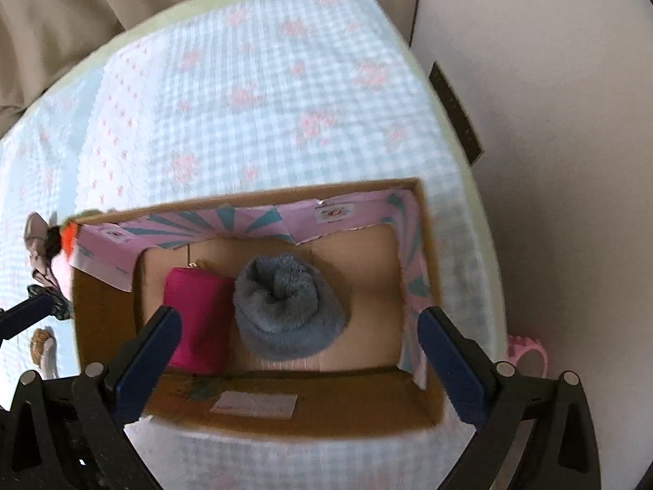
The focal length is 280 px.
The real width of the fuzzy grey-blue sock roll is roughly 7.6 cm.
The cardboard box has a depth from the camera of 16.3 cm.
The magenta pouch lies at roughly 22.2 cm from the camera.
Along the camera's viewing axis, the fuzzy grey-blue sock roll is 18.3 cm out.
